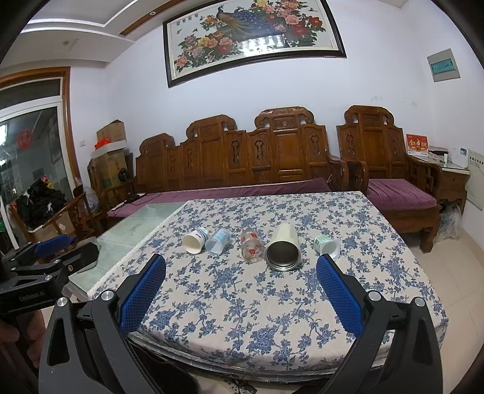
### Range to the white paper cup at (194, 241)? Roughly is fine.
57 cm

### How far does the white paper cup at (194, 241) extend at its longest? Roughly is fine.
9 cm

